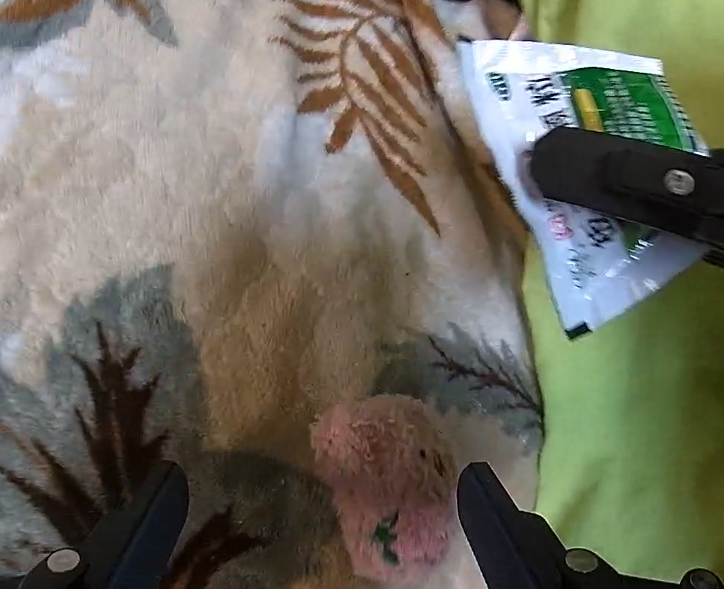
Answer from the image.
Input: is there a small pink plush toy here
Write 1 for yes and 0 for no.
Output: 1
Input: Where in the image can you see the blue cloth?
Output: not in the image
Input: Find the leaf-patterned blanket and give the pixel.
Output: (x=104, y=199)
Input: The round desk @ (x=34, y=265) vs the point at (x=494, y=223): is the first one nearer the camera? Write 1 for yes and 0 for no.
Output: not found
